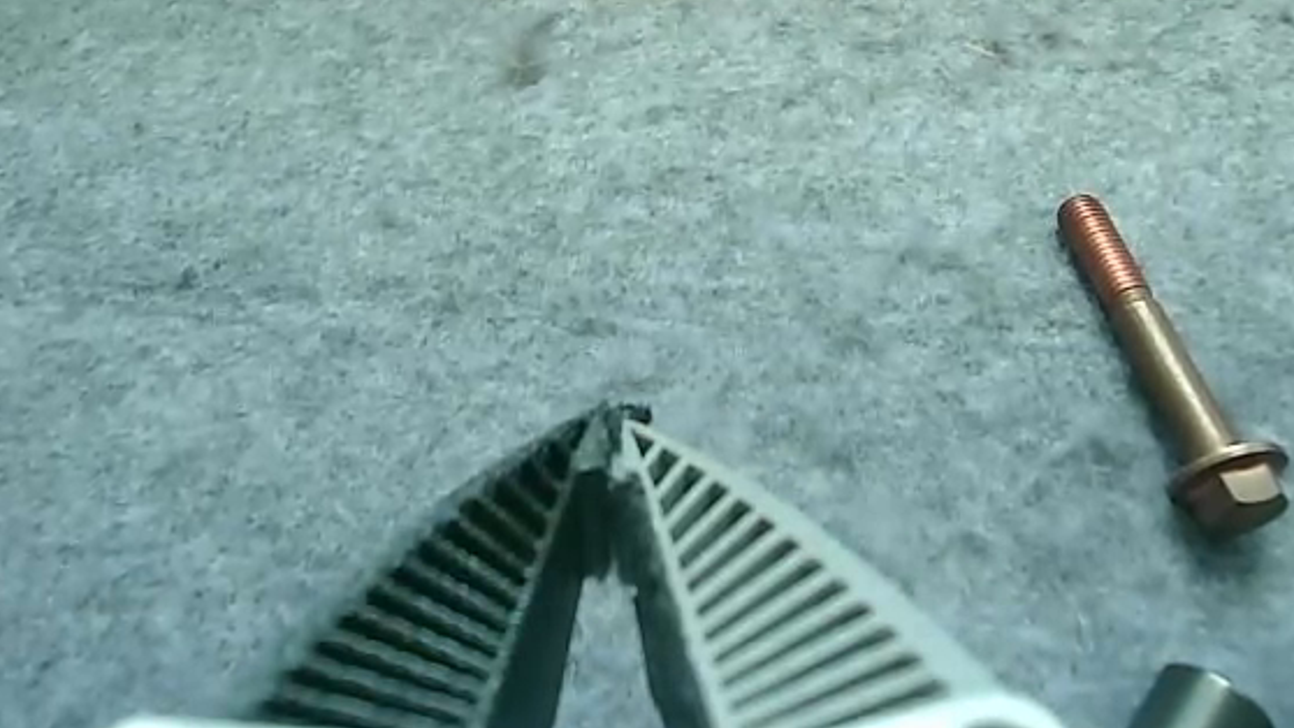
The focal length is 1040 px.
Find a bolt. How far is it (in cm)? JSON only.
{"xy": [1160, 367], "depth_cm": 20.1}
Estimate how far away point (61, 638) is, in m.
0.20
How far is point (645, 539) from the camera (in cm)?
10.9
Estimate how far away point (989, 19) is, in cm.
27.1
